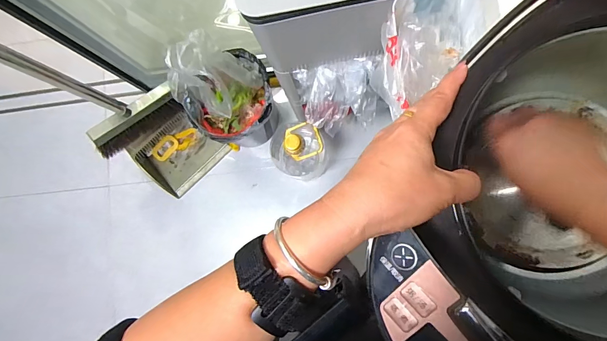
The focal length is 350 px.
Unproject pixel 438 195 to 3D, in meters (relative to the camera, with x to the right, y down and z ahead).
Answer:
(0.083, 0.016, 0.216)

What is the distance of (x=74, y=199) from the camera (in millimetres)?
1285

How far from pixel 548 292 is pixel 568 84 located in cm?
21.6

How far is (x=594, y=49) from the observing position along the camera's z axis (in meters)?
0.351

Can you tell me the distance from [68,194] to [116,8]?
0.661 meters

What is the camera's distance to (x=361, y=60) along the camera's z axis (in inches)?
28.60

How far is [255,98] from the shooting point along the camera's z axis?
1.067 meters

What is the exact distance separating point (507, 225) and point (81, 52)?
1.168 metres

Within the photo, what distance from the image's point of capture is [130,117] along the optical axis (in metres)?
1.025

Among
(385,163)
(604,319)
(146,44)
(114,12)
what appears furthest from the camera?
(146,44)

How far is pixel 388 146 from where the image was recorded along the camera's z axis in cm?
22.8

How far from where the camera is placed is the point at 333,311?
9.66 inches

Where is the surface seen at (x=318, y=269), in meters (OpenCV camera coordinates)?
(0.010, 0.062, 0.219)

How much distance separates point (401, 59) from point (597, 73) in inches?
8.32

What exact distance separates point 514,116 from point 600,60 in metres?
0.129

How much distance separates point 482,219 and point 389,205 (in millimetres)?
212

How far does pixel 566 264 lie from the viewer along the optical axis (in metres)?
0.351

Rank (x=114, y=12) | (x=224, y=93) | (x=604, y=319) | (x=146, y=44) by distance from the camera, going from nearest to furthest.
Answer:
(x=604, y=319), (x=224, y=93), (x=114, y=12), (x=146, y=44)

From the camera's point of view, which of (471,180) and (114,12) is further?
(114,12)

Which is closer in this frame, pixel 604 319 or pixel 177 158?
pixel 604 319

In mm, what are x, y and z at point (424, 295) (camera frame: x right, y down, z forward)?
(81, 84, 235)

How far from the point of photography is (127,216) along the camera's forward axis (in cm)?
144.3
